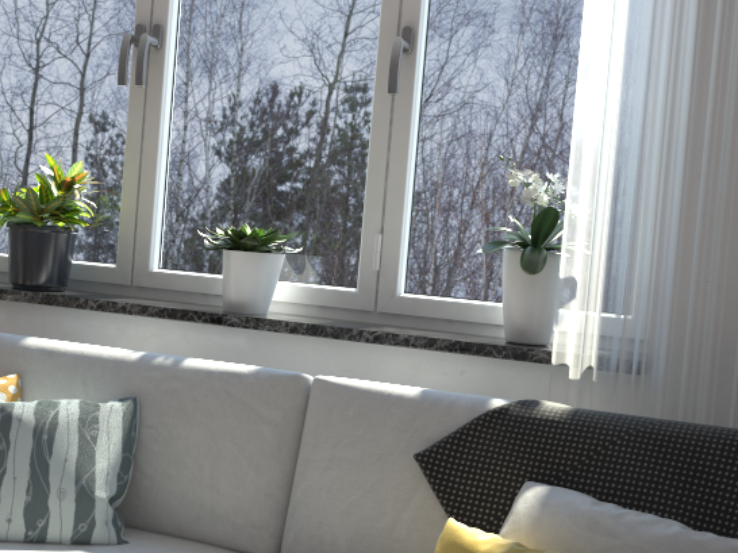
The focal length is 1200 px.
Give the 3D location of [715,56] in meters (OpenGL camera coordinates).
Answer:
(0.73, 0.47, -2.54)

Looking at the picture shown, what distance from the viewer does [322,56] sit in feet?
10.7

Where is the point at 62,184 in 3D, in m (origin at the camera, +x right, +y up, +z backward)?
(-0.85, 0.26, -3.34)

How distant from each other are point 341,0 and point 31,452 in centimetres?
146

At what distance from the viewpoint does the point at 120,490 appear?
8.46 ft

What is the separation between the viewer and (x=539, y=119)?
3026 mm

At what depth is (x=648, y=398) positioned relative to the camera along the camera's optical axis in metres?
2.58

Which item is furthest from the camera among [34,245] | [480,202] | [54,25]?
[54,25]

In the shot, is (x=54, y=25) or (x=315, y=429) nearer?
(x=315, y=429)

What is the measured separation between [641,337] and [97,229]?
5.55ft

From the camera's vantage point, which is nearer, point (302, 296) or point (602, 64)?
point (602, 64)

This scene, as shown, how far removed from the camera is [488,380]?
2.81 m

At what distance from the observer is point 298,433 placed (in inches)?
104

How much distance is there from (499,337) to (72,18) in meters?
1.62

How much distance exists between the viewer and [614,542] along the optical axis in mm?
2094

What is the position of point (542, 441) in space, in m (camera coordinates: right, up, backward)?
(0.35, -0.33, -2.39)

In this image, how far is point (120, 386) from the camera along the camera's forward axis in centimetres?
277

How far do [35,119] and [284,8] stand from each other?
88 centimetres

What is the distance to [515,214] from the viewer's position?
120 inches

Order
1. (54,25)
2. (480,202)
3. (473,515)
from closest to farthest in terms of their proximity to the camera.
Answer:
(473,515)
(480,202)
(54,25)

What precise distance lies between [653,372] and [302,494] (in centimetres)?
80

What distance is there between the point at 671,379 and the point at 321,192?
1133mm

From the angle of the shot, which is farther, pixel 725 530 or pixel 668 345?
pixel 668 345
